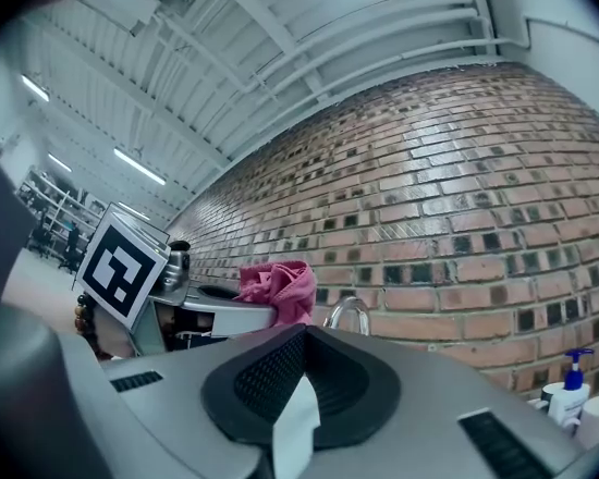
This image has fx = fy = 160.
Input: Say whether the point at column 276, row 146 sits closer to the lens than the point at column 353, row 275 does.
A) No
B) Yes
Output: A
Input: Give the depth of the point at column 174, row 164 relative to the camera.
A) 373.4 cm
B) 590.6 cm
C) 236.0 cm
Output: C
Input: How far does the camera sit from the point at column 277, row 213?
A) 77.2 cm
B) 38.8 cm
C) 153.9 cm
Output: A
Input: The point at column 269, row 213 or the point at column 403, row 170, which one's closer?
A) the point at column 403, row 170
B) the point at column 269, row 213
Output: A
